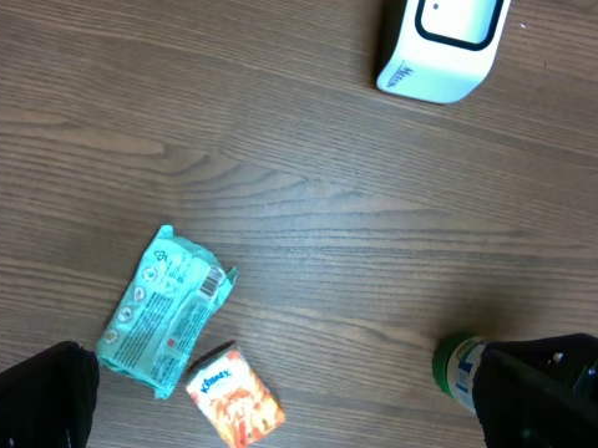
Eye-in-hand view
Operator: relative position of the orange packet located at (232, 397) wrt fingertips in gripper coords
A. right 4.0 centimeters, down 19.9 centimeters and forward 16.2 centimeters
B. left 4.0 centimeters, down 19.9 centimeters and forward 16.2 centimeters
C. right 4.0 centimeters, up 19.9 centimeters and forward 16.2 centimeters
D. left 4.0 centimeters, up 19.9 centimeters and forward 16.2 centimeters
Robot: B
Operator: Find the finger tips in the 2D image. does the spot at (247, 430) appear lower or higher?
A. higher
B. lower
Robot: B
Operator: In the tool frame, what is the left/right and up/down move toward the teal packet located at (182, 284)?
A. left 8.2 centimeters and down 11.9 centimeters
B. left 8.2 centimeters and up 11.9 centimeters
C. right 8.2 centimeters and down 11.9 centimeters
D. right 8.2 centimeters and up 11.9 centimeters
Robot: A
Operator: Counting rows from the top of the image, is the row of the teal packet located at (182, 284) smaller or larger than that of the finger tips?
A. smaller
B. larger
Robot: A
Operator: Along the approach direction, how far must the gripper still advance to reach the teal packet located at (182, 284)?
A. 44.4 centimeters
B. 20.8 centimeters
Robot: B
